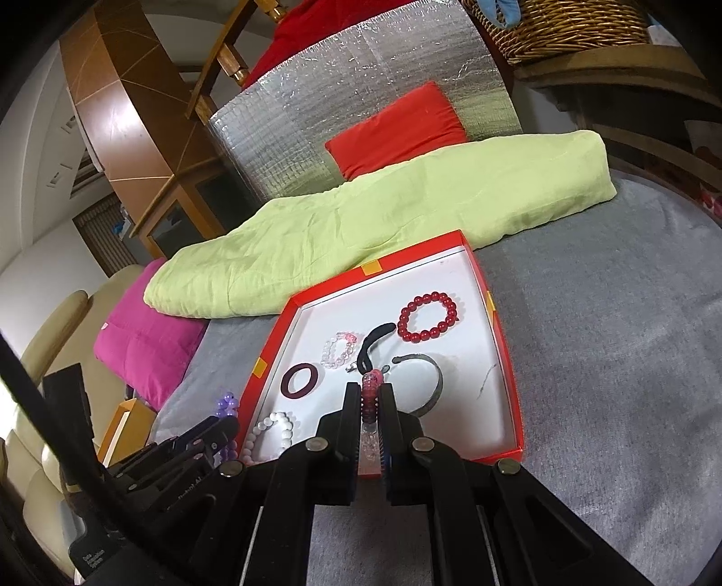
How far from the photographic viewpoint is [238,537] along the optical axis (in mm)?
47

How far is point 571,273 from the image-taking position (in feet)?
0.72

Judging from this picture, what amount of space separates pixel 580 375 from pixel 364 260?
30.3 cm

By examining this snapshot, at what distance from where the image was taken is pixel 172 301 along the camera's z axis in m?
0.46

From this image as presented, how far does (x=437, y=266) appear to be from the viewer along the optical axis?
0.33 m

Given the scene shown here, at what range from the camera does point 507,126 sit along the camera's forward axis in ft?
2.05

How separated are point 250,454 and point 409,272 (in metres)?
0.28

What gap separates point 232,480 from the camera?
0.198 ft

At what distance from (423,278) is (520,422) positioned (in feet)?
0.71

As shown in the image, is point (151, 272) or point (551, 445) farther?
point (151, 272)

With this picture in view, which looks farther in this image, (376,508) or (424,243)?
(424,243)

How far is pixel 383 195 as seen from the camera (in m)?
0.39

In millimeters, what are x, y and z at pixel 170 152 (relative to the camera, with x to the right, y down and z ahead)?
(-706, -600, 680)

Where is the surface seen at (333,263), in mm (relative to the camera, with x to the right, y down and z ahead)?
(-46, -78, 388)

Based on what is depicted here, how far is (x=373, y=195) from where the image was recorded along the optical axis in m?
0.40

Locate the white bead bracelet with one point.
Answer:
(273,431)

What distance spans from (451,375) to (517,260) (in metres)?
0.16

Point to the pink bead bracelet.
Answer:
(371, 397)

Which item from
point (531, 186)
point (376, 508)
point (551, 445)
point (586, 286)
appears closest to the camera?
point (551, 445)
